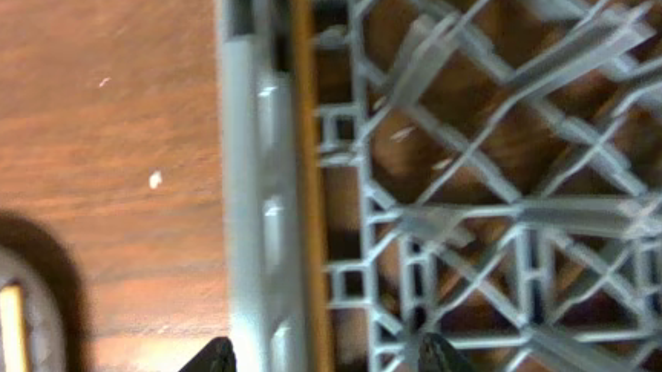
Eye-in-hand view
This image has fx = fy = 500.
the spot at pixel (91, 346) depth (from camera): 0.23m
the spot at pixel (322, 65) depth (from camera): 0.22m
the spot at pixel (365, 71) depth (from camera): 0.22m
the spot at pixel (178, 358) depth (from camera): 0.23m
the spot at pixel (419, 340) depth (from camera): 0.20m
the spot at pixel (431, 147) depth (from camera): 0.23m
